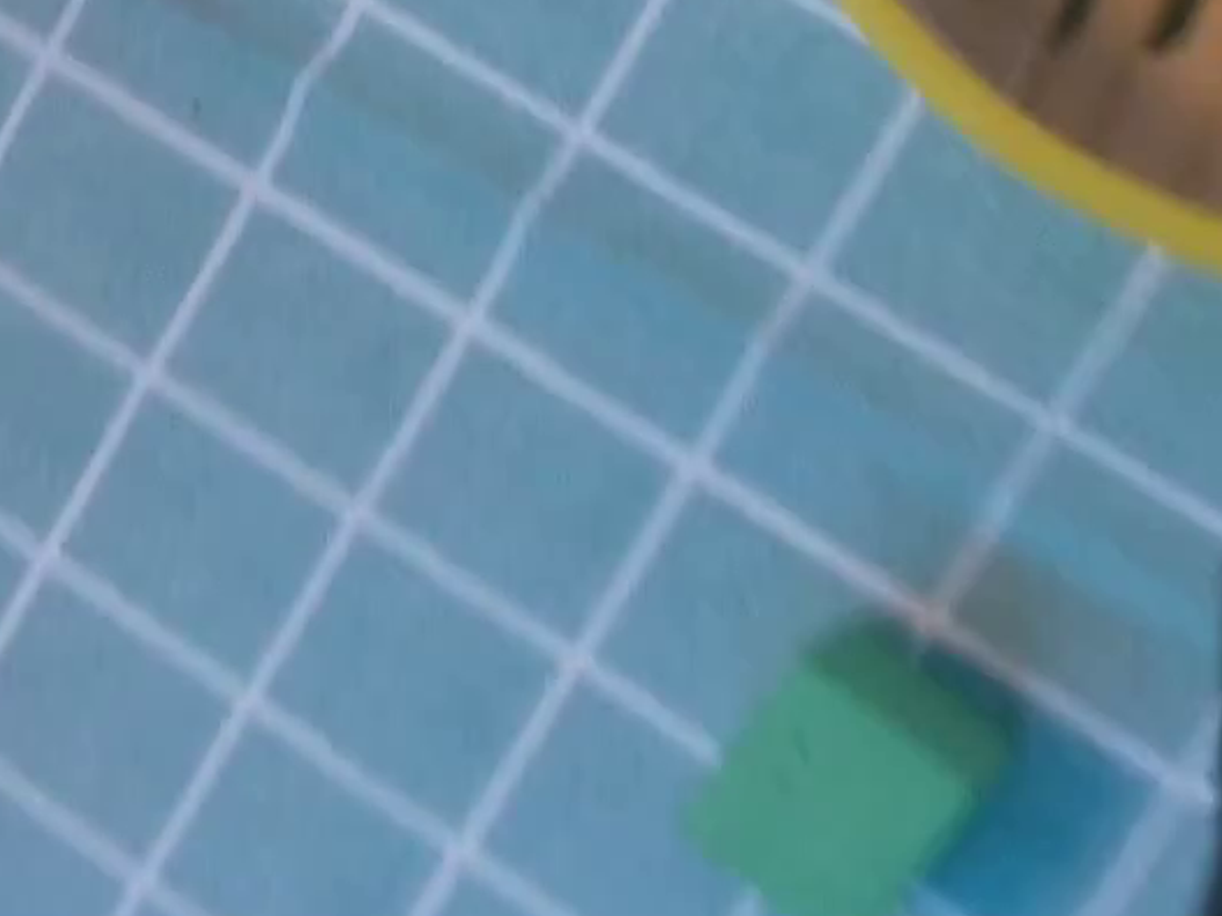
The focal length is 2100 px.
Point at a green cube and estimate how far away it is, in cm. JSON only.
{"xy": [861, 764], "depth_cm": 31.7}
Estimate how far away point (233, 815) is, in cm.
38.9
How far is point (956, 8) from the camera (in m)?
0.317
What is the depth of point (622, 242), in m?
0.369
